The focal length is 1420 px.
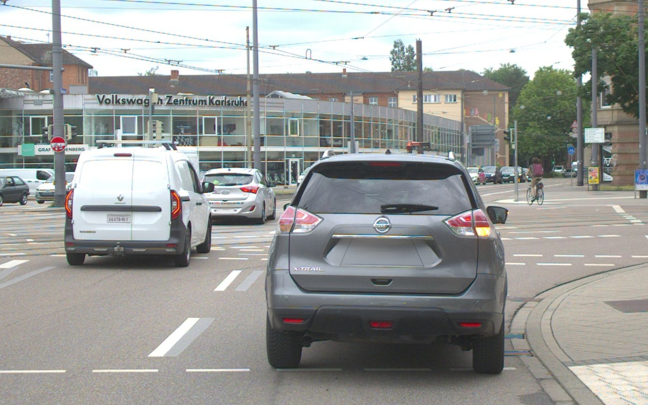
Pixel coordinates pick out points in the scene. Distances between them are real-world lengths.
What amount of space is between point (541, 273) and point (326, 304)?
11.4m

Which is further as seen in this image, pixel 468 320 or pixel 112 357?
pixel 112 357

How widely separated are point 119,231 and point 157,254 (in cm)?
64

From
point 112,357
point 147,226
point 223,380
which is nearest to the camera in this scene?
point 223,380

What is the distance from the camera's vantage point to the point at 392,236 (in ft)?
32.0

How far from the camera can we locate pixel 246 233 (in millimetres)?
29922

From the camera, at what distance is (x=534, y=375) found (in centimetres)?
1105

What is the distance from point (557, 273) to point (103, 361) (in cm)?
1060

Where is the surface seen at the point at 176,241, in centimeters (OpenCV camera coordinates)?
(-210, 55, 2018)

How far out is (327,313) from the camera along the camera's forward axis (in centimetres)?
978

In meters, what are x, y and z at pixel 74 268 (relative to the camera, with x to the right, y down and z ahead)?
(-3.65, 0.96, 20.61)

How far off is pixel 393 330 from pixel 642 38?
7195 centimetres

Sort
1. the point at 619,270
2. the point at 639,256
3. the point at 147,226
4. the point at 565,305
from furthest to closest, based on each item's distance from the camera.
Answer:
1. the point at 639,256
2. the point at 619,270
3. the point at 147,226
4. the point at 565,305

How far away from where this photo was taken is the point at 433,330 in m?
9.68

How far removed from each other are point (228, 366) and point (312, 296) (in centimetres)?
172

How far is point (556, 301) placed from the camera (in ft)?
56.0

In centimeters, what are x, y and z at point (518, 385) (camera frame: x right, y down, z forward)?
(144, 134, 1046)

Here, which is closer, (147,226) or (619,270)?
(147,226)

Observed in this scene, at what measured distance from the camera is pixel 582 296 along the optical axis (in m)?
17.5

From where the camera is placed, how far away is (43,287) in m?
17.9

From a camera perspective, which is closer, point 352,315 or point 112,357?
point 352,315

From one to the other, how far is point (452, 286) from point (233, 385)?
1.77 meters

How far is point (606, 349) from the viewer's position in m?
12.5
